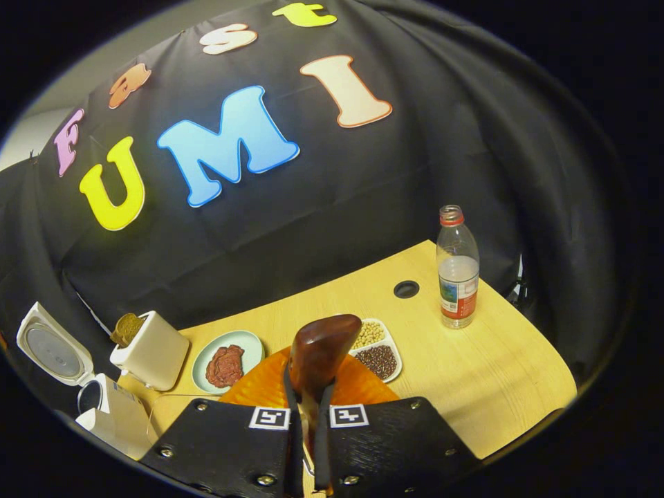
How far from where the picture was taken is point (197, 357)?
0.421 meters

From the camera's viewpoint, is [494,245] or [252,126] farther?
[494,245]

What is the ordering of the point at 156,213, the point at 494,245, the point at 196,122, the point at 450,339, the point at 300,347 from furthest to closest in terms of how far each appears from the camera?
the point at 494,245 → the point at 156,213 → the point at 196,122 → the point at 450,339 → the point at 300,347

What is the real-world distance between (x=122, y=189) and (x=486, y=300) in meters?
1.023

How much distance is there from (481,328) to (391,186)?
47.2 centimetres

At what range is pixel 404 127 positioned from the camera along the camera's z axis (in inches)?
21.04

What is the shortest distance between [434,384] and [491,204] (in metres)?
0.629

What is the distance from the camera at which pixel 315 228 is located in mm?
617

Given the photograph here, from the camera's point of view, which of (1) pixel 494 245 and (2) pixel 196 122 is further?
(1) pixel 494 245

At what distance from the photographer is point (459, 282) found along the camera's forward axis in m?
0.263

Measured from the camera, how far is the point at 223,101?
445 millimetres

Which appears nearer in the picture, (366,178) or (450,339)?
(450,339)

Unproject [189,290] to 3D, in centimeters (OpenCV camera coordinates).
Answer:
(-47.8, 16.2, 63.7)

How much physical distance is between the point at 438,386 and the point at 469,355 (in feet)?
0.233

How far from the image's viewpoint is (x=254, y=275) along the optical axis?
2.125 feet

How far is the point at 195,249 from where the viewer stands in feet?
1.930

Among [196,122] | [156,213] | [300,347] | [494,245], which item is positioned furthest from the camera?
[494,245]

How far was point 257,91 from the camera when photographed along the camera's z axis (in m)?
0.451

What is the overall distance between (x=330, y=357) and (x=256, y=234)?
0.570 metres

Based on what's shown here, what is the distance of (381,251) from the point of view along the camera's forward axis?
0.671m

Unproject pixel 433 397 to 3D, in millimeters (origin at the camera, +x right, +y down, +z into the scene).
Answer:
(148, 227, 218)

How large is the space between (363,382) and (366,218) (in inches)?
22.36

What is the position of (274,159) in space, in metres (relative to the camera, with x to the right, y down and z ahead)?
(-0.145, -0.270, 0.535)
